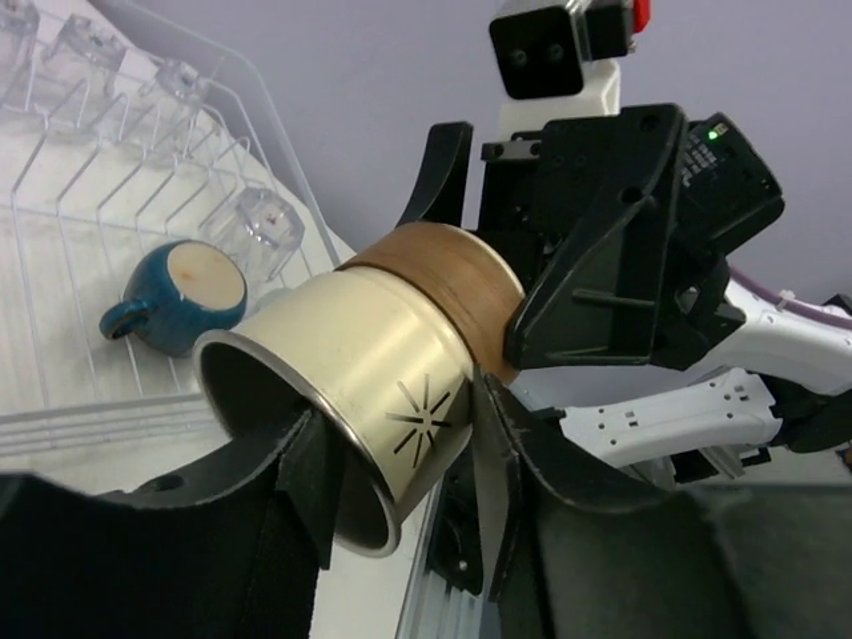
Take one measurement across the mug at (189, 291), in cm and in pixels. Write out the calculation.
Real size: about 8.9 cm
Edges: (152, 346), (217, 251)
Size in the image = sqrt((217 - 152)^2 + (346 - 251)^2) = 115 px
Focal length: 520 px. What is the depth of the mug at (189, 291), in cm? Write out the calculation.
Depth = focal length * real size / size in the image = 520 * 8.9 / 115 = 40.2 cm
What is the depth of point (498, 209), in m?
0.263
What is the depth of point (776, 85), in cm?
57.5
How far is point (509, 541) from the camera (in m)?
0.086
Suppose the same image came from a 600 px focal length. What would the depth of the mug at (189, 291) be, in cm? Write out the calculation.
Depth = focal length * real size / size in the image = 600 * 8.9 / 115 = 46.4 cm
